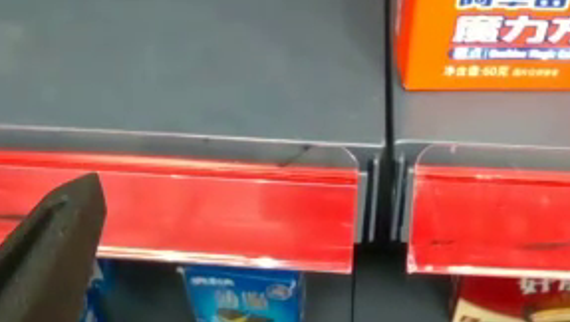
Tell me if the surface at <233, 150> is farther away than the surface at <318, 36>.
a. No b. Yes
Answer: a.
